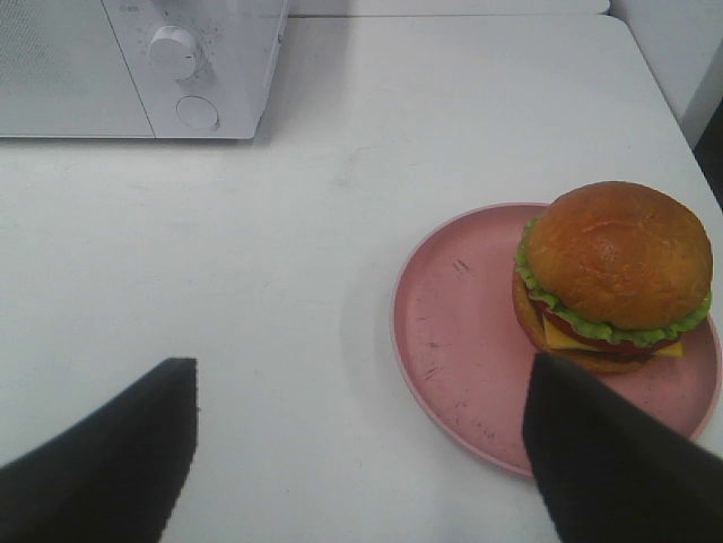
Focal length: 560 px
the burger at pixel <610, 277> distance along gripper axis (centimeters):
18.5
fingertip-to-round pink plate at pixel <463, 341> distance (centimeters):
28.5
the burger at pixel <610, 277> side-to-side offset from the jaws (centimeters):
right 14.2
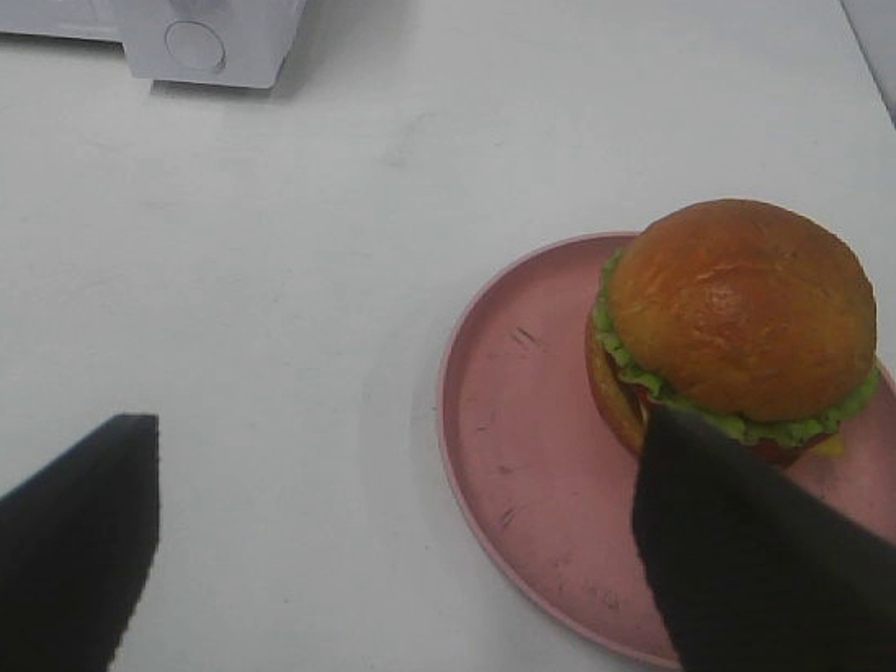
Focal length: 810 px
the round pink plate at pixel <530, 437> distance along gripper axis (centimeters):
22.1
fingertip-to-burger at pixel <734, 313> distance (centimeters):
21.9
the round pink plate at pixel <530, 437> side-to-side offset from the jaws (centimeters):
right 6.5
